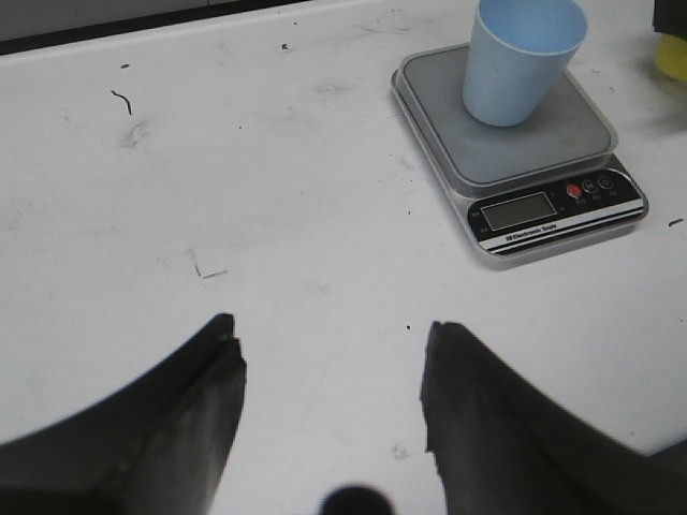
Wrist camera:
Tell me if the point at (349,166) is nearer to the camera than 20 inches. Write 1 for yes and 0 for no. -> 1
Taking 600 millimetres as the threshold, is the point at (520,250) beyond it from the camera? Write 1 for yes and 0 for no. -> 0
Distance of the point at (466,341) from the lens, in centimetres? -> The point at (466,341) sits about 10.6 centimetres away.
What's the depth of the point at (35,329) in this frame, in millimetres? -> Close to 353 millimetres.
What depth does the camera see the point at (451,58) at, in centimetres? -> 45.5 centimetres from the camera.
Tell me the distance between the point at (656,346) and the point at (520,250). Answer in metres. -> It comes to 0.112 metres.
